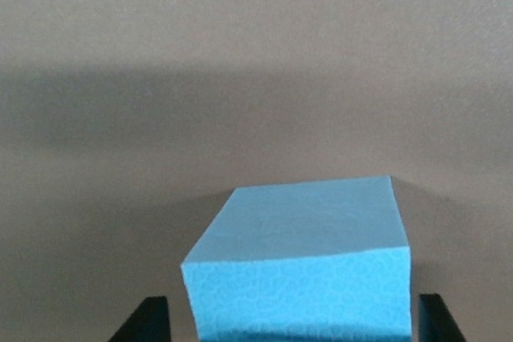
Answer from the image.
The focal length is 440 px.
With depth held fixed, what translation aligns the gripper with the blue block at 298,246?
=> 0.1 inches to the right / 1.5 inches up
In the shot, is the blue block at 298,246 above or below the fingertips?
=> above
